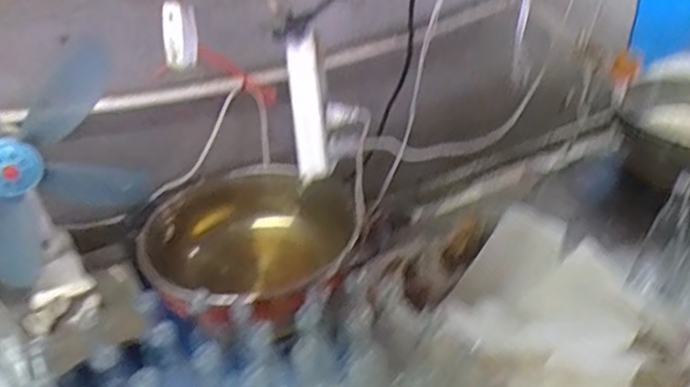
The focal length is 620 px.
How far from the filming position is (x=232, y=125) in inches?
42.17

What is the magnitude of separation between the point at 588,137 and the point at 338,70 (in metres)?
0.843

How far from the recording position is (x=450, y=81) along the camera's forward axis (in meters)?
1.282

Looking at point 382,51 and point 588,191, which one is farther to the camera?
point 588,191

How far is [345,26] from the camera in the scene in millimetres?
1067

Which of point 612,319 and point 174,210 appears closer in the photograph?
point 612,319

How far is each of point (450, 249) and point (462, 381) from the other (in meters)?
0.346

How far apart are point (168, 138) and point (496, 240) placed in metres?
0.596

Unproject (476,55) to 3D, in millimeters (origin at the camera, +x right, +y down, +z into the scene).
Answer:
(273, -287, 1284)

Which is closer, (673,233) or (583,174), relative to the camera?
(673,233)

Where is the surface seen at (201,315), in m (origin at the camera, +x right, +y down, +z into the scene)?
(-0.191, 0.162, 0.821)

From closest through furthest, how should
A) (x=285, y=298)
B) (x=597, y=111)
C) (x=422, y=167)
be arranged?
(x=285, y=298)
(x=422, y=167)
(x=597, y=111)

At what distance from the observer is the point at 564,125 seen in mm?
1537

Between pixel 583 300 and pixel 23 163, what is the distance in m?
0.814

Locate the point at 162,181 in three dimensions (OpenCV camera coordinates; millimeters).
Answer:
(-308, -21, 1045)

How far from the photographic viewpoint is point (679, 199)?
1030 mm

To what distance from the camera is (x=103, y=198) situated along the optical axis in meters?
0.966

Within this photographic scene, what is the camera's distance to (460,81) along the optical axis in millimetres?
1293

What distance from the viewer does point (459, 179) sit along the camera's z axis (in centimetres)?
148.2

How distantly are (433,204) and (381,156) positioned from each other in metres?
0.307

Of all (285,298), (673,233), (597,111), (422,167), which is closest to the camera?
(285,298)

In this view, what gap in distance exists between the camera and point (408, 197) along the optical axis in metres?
1.401

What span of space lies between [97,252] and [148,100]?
0.903ft
